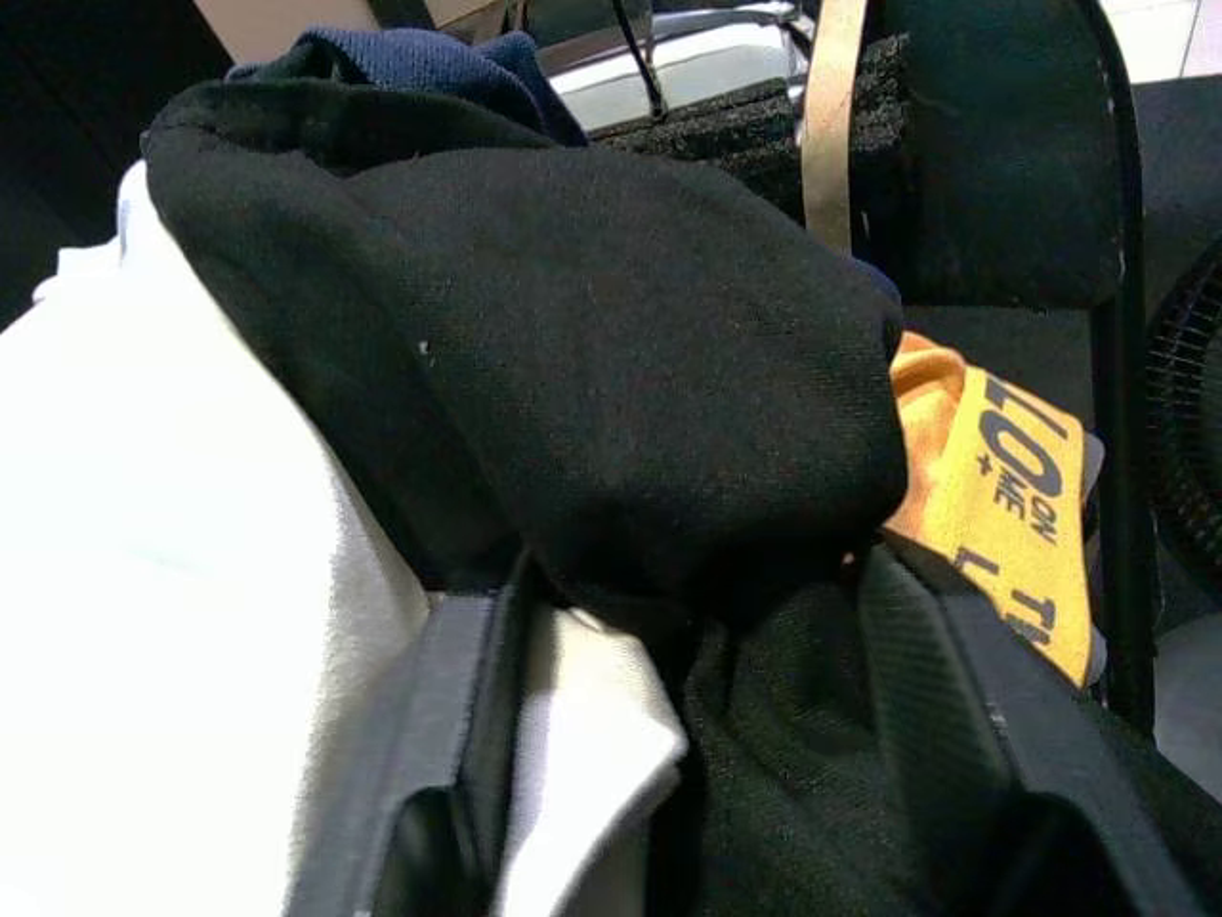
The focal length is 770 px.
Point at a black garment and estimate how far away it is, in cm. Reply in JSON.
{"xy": [587, 352], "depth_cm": 8.8}
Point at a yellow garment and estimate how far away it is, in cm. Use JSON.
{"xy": [995, 453], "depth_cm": 15.4}
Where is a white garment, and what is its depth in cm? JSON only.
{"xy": [205, 593], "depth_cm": 8.2}
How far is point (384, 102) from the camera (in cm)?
12.8
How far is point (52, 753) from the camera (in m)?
0.073
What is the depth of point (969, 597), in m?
0.085
